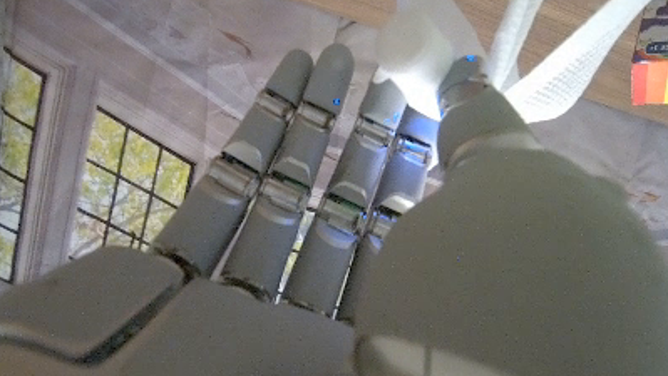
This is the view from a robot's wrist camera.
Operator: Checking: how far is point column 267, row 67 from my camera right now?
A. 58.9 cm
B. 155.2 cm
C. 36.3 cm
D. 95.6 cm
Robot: A.
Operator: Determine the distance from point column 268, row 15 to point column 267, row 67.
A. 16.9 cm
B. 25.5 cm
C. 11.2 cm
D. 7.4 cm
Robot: D.
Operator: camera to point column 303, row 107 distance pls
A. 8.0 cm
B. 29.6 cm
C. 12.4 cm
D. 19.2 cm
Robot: C.
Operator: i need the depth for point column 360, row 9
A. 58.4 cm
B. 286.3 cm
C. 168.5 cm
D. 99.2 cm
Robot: A.
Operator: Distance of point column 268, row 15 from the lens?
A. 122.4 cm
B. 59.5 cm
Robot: B.
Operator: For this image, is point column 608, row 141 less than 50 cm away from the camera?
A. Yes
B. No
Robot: B.
